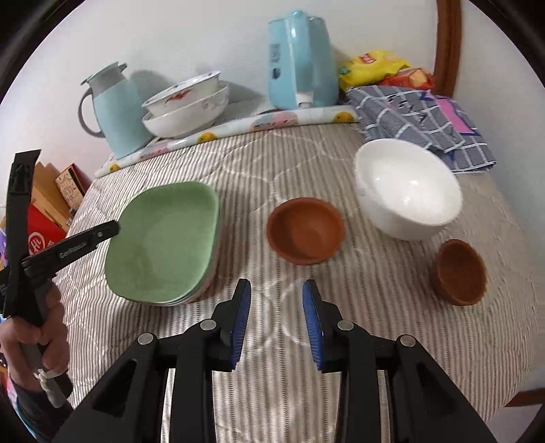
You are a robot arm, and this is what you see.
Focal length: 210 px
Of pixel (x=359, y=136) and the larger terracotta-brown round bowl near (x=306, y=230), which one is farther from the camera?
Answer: pixel (x=359, y=136)
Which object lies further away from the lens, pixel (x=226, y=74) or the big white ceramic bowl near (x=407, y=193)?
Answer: Farther: pixel (x=226, y=74)
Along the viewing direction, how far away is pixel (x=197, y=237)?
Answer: It's roughly 0.223m from the lens.
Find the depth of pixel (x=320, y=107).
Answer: Looks like 0.315m.
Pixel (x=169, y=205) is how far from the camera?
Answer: Looks like 0.238m.
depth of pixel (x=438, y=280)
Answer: 0.142m.
